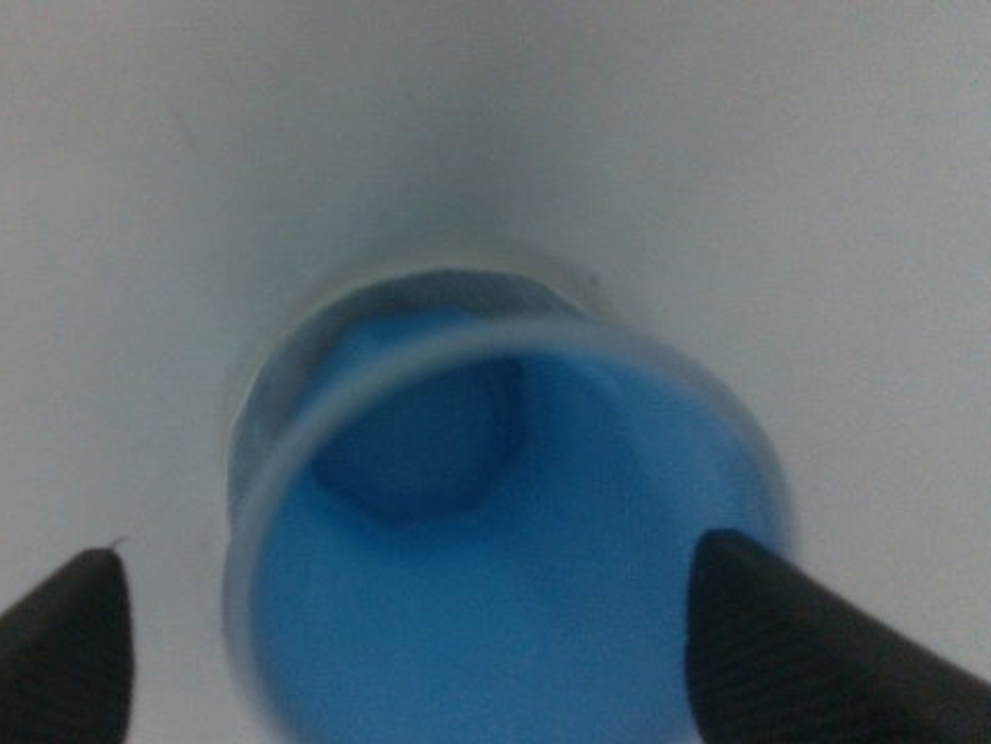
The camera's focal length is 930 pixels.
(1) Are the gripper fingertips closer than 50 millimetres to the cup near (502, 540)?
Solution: Nope
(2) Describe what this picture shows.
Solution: A blurry close-up looks into a round blue cup-like container with a pale rim, with dark gripper fingers at the lower left and right against a plain pale background.
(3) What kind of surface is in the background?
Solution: It is a plain, pale greyish-white surface with a few small dark marks.
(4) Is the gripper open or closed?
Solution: The gripper is open, with its two dark fingers spread apart.
